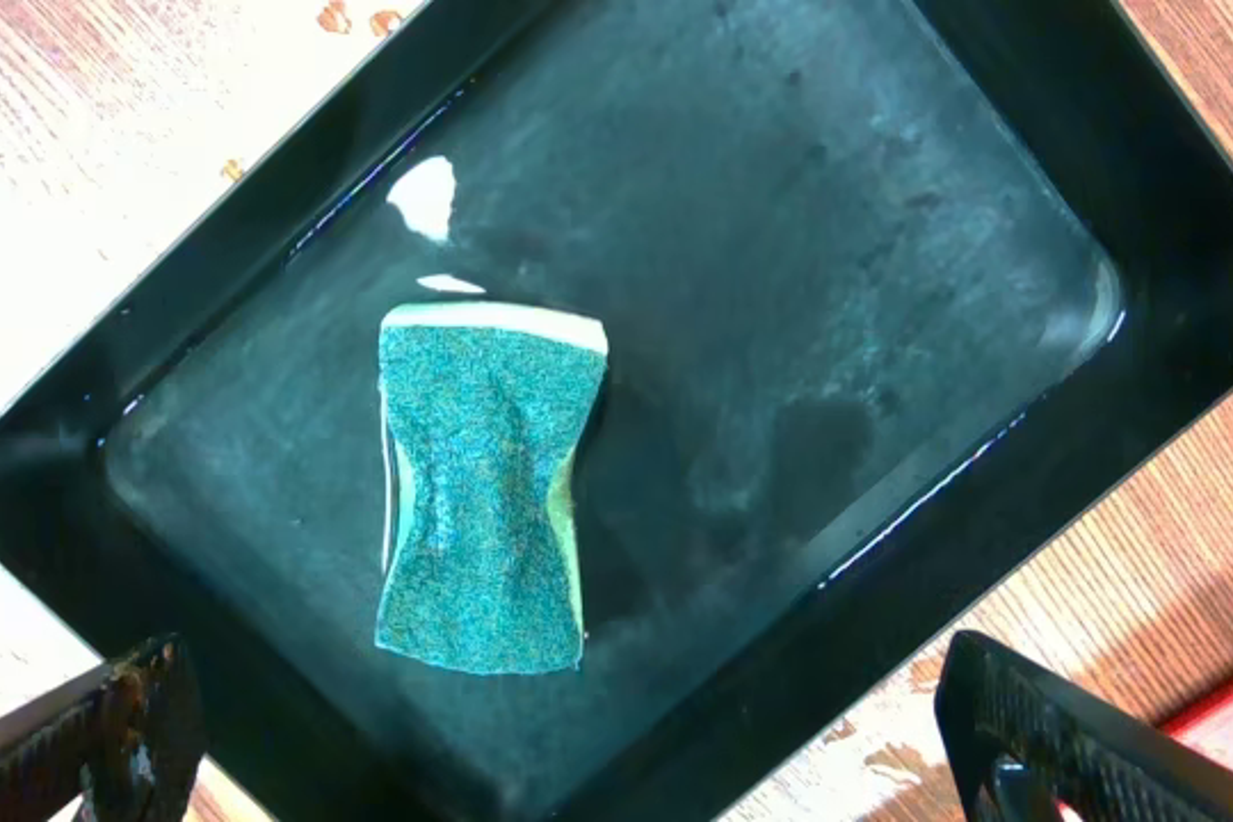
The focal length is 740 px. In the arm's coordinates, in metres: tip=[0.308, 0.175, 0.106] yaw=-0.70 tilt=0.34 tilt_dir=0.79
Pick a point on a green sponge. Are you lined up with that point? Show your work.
Green sponge: pixel (485, 501)
Spot straight below the gripper: (559, 517)
Offset right in the image ~ -0.017 m
Offset up in the image ~ 0.004 m
Image right, in the arm's axes = (cos(yaw), sin(yaw)) = (cos(-0.70), sin(-0.70)) = (0.765, -0.644)
Image up, in the arm's axes = (-sin(yaw), cos(yaw)) = (0.644, 0.765)
Move = offset right * image right + offset up * image up = -0.017 * (0.765, -0.644) + 0.004 * (0.644, 0.765) = (-0.010, 0.014) m
Goal = tip + move = (0.308, 0.175) + (-0.010, 0.014) = (0.298, 0.189) m
Length of the move = sqrt((-0.010)**2 + 0.014**2) = 0.017 m
Lined up (within 0.02 m)? 0.017 < 0.02, so yes
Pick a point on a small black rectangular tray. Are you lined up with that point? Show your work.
Small black rectangular tray: pixel (1119, 254)
Spot straight below the gripper: (559, 517)
Offset right in the image ~ 0.156 m
Offset up in the image ~ 0.066 m
Image right, in the arm's axes = (cos(yaw), sin(yaw)) = (cos(-0.70), sin(-0.70)) = (0.765, -0.644)
Image up, in the arm's axes = (-sin(yaw), cos(yaw)) = (0.644, 0.765)
Move = offset right * image right + offset up * image up = 0.156 * (0.765, -0.644) + 0.066 * (0.644, 0.765) = (0.162, -0.050) m
Goal = tip + move = (0.308, 0.175) + (0.162, -0.050) = (0.470, 0.125) m
Length of the move = sqrt(0.162**2 + (-0.050)**2) = 0.170 m
Lined up (within 0.02 m)? 0.170 >= 0.02, so no
